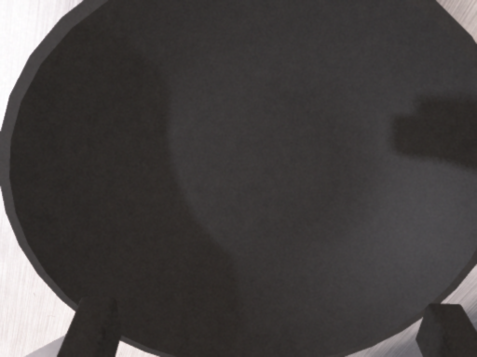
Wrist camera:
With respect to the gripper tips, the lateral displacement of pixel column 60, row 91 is 0.06 meters left.
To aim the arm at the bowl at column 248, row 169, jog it 0.00 meters left and 0.01 meters up.
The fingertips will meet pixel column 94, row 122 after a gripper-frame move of 0.05 meters left, 0.03 meters up and 0.05 meters forward.
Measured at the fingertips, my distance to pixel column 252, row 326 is 0.07 meters.
